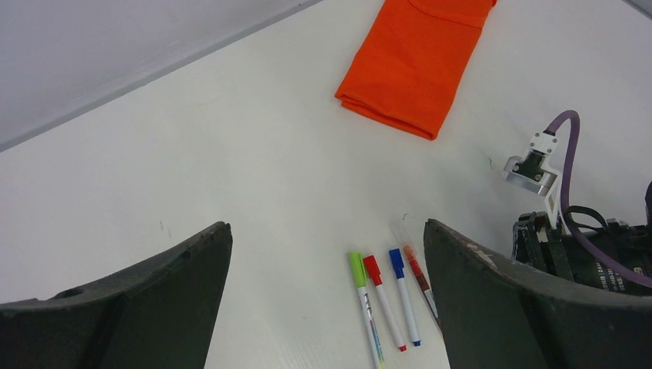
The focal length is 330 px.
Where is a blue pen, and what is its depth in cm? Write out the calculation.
Location: (404, 300)
Edges: (393, 248), (418, 346)
Size in pixels = sqrt((418 - 393)**2 + (346 - 248)**2) = 101 px
True size ~ 10.4 cm
Distance = focal length * true size / size in pixels = 330 * 10.4 / 101 = 34.0 cm
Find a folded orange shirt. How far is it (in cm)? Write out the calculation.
Location: (415, 61)
Edges: (369, 32), (463, 72)
Size in pixels = sqrt((463 - 369)**2 + (72 - 32)**2) = 102 px
True size ~ 15.1 cm
Distance = focal length * true size / size in pixels = 330 * 15.1 / 102 = 48.9 cm
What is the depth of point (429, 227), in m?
0.14
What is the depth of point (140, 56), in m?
0.51
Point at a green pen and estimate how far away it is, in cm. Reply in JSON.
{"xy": [362, 300], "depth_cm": 36.7}
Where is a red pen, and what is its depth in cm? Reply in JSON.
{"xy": [383, 300], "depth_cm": 36.6}
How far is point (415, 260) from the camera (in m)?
0.38
